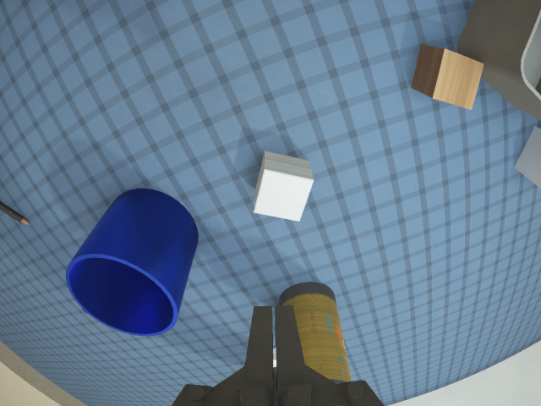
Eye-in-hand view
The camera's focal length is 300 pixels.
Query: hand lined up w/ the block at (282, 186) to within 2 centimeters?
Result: yes
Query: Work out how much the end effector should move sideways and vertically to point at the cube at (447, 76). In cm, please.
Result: right by 11 centimeters, up by 7 centimeters
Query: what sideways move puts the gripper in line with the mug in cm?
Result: left by 8 centimeters
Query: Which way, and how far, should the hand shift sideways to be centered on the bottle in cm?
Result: right by 4 centimeters
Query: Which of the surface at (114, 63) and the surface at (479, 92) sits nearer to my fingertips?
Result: the surface at (114, 63)
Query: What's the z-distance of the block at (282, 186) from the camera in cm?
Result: 19 centimeters
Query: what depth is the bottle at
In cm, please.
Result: 24 centimeters
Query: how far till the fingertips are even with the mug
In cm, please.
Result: 8 centimeters
